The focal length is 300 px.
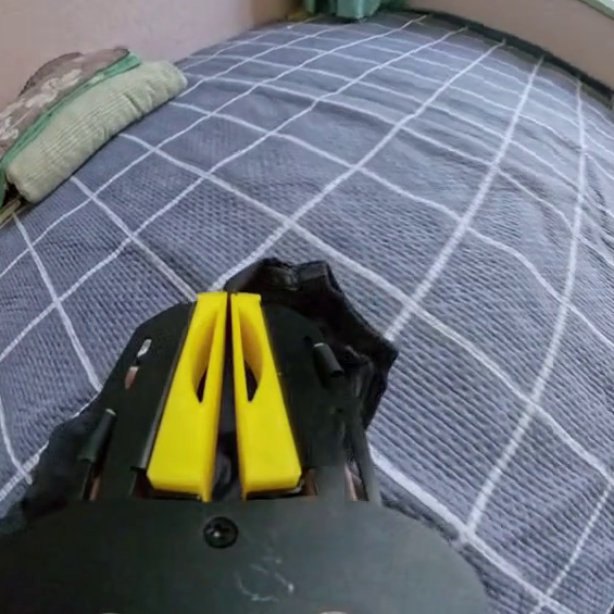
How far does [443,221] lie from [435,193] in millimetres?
53

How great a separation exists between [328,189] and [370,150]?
0.123 m

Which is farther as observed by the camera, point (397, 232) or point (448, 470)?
point (397, 232)

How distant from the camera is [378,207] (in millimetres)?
399

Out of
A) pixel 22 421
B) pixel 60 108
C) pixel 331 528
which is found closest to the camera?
pixel 331 528

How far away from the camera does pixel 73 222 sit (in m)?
0.413

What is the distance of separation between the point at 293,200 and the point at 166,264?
0.631ft

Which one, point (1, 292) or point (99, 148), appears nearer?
point (1, 292)

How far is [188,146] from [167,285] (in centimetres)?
31.7

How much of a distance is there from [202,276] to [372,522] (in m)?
0.337

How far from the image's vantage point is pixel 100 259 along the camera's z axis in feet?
1.215

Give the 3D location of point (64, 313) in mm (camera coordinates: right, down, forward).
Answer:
(-324, 11, 326)

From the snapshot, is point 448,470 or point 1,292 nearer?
point 448,470

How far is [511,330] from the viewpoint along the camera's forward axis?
1.048 feet

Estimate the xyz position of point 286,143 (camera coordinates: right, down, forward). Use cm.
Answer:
(-2.6, -27.5, 47.6)

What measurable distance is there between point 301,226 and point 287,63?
2.067ft

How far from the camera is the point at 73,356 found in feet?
0.973

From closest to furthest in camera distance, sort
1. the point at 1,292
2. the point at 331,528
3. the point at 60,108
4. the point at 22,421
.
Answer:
the point at 331,528
the point at 22,421
the point at 1,292
the point at 60,108

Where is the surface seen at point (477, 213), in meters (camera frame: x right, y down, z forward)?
(0.248, -0.128, 0.397)

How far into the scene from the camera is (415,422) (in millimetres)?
278

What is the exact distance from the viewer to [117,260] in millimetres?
369

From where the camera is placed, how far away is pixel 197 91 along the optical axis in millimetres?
623

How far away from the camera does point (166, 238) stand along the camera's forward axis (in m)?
0.381
